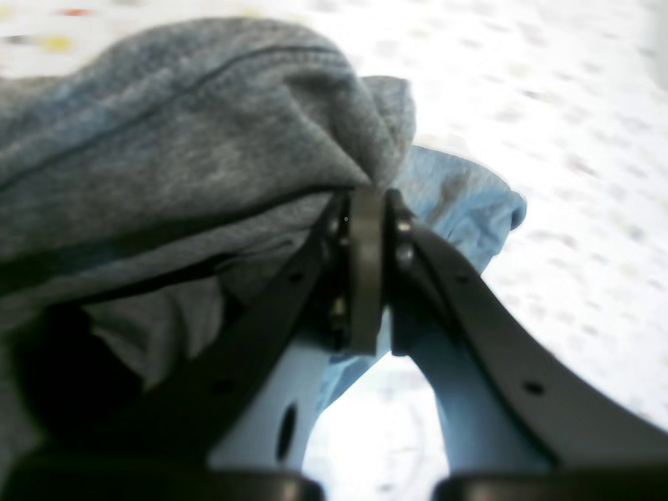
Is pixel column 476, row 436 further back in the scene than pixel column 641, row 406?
nope

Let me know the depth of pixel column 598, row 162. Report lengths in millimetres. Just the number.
273

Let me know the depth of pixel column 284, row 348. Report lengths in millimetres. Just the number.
67

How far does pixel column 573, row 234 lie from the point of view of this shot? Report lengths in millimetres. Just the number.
271

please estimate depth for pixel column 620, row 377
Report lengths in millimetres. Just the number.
283

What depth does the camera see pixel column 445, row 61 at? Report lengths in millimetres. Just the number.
251

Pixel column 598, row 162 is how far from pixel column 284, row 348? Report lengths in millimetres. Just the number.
308

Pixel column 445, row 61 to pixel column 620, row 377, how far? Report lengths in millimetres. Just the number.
279

